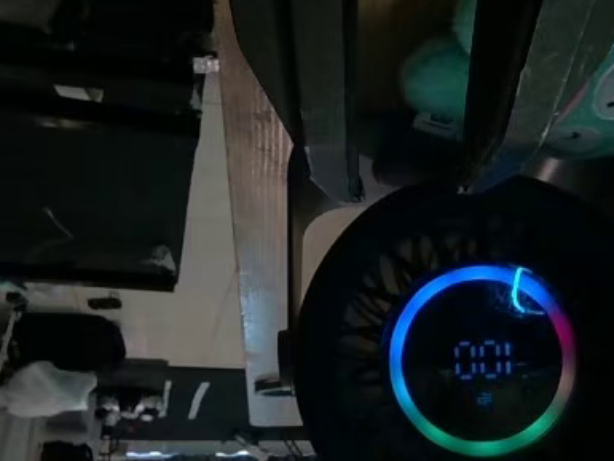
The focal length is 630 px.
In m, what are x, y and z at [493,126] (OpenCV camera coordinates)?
(0.025, -0.014, 0.085)

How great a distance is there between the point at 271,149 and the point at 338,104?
8.74 inches

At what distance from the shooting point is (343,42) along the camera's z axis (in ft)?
0.241

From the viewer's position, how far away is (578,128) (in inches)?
8.27

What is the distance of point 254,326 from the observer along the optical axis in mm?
557

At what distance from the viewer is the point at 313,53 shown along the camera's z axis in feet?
0.244

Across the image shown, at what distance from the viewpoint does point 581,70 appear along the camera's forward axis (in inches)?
2.88

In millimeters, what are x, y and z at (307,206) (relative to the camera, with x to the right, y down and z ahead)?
(1, -11, 292)

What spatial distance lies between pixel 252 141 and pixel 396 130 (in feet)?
0.233

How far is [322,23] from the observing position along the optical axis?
7.1cm

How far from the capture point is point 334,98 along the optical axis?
81 mm

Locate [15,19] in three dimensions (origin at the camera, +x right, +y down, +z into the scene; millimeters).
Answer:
(-478, -346, 1119)

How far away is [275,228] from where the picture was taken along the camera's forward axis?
386mm

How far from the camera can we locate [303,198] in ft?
0.955
